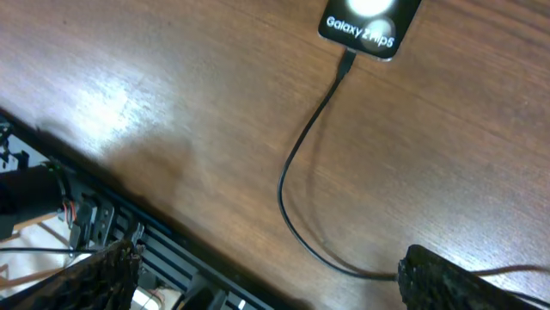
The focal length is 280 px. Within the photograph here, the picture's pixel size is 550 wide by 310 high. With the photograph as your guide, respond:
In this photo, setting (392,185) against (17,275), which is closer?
(392,185)

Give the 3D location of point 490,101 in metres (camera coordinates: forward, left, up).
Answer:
(0.222, -0.175, 0.043)

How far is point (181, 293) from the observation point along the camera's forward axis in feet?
1.14

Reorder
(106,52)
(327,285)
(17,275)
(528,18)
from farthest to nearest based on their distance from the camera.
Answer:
1. (17,275)
2. (106,52)
3. (327,285)
4. (528,18)

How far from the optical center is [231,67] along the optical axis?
286mm

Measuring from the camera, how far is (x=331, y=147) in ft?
0.88

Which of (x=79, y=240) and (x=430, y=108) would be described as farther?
(x=79, y=240)

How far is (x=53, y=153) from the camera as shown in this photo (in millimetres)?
369

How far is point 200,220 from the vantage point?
1.092 ft

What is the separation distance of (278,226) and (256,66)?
0.17 metres

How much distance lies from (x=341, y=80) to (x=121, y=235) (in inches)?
12.54

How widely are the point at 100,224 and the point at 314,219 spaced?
0.27 metres

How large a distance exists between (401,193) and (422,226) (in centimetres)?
3.6

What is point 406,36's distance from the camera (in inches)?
9.15

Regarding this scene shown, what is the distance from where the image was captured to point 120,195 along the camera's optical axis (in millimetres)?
357

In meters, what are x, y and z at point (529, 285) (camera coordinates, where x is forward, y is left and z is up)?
(0.237, -0.220, -0.112)

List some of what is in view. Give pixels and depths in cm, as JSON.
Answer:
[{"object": "phone", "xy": [369, 21], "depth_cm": 23.3}, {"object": "charger", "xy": [281, 186], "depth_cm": 29.1}]

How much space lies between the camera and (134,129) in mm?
339
